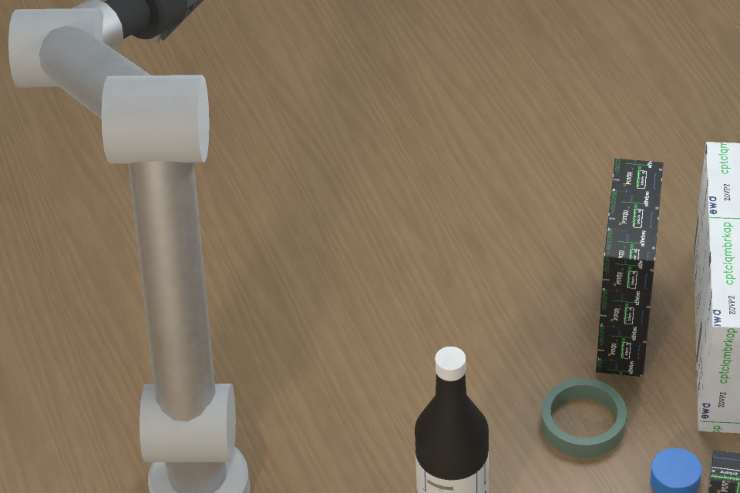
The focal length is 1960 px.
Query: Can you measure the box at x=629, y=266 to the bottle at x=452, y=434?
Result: approximately 1.0 ft
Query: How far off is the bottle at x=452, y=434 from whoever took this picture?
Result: approximately 6.5 ft
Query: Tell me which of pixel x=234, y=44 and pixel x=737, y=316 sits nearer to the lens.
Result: pixel x=737, y=316
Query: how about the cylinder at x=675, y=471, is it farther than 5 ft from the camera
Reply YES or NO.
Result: YES
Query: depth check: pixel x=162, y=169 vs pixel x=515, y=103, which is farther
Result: pixel x=515, y=103
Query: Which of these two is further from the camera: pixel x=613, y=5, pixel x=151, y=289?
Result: pixel x=613, y=5
